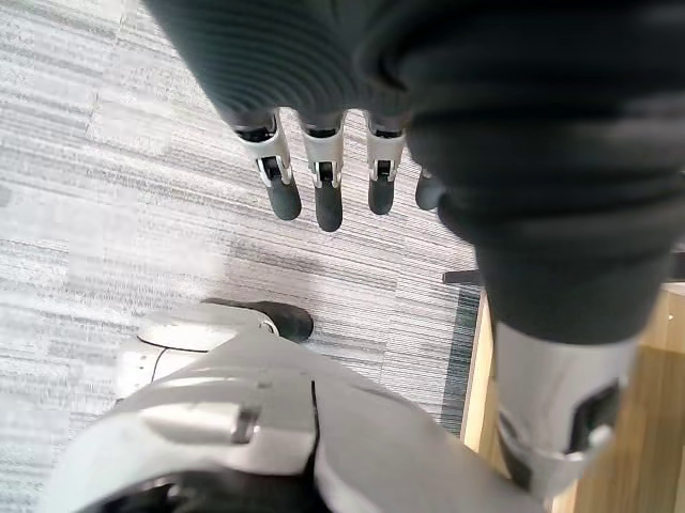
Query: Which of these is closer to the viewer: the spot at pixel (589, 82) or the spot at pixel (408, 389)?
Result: spot at pixel (589, 82)
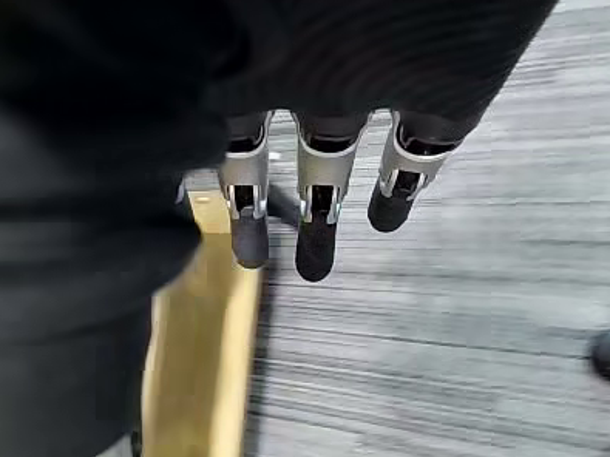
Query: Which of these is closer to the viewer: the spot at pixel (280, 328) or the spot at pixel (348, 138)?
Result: spot at pixel (348, 138)
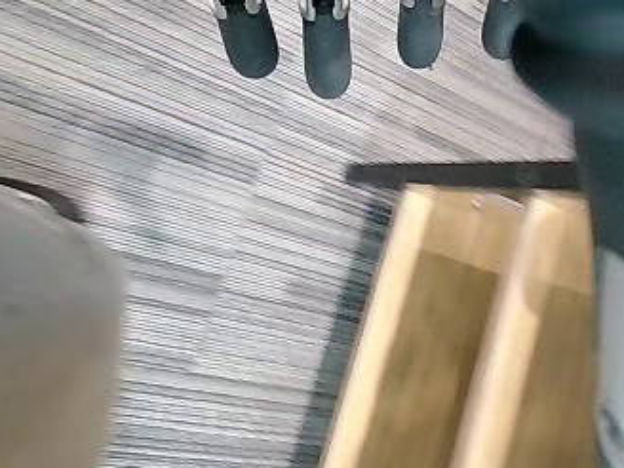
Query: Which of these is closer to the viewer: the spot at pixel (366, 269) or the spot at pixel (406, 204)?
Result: spot at pixel (406, 204)
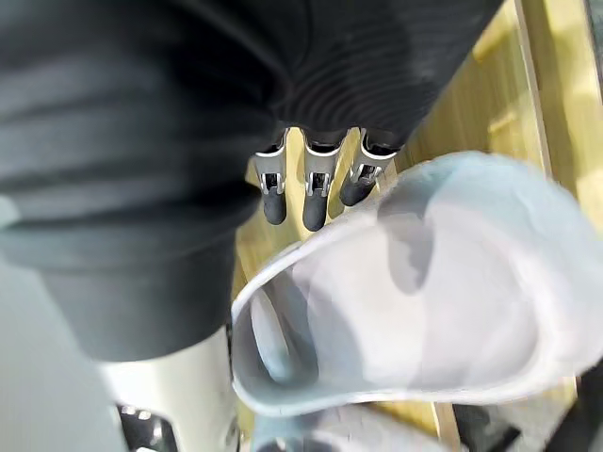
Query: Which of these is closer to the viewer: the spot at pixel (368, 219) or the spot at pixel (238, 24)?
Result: spot at pixel (238, 24)
